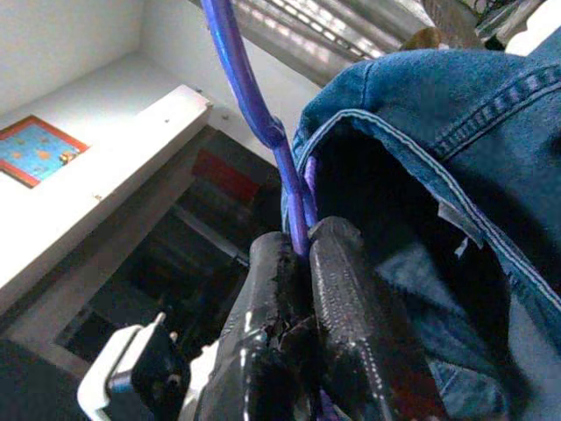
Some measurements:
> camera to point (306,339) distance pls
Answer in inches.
2.5 in
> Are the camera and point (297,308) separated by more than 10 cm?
no
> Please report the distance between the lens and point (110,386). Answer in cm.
16.6 cm
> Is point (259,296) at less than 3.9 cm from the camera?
no
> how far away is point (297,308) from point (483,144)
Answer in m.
0.131 m
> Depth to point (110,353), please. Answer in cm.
18.5 cm
